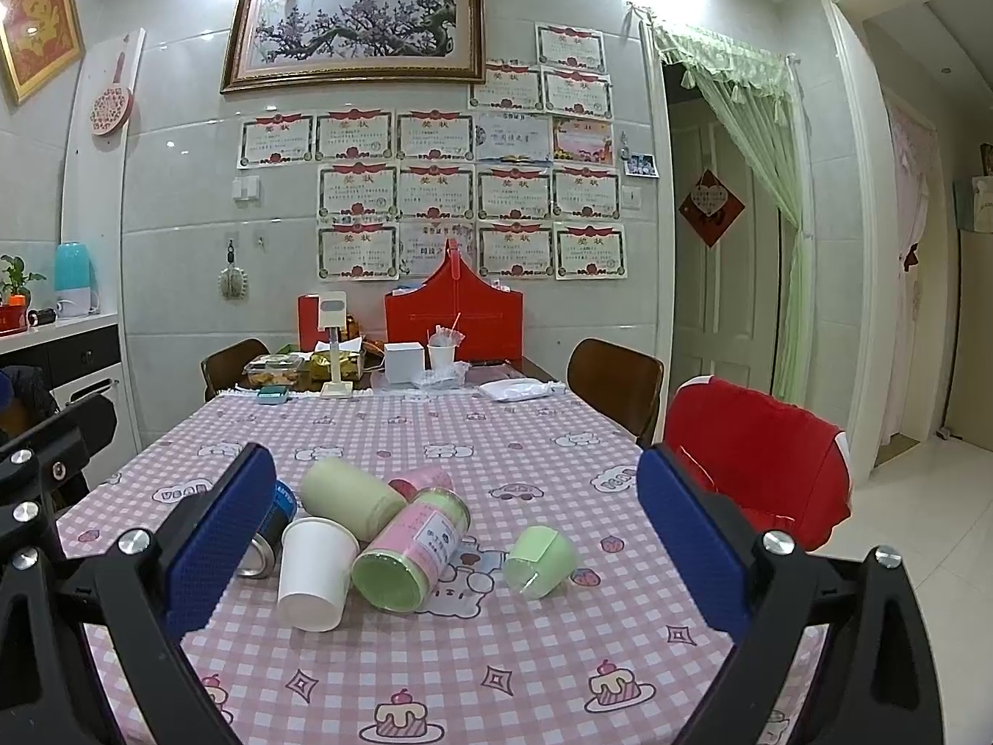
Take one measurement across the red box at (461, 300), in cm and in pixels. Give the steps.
Real size ~ 41.3 cm
Opposite edges: (384, 299), (522, 301)
Apparent size = sqrt((522 - 384)**2 + (301 - 299)**2) = 138 px
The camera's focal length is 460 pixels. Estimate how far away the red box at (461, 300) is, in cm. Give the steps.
Depth = focal length * real size / apparent size = 460 * 41.3 / 138 = 137.7 cm
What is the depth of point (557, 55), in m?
1.49
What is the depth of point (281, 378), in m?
1.09
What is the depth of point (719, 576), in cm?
6.8
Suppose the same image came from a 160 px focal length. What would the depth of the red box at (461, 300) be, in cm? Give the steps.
Depth = focal length * real size / apparent size = 160 * 41.3 / 138 = 47.9 cm
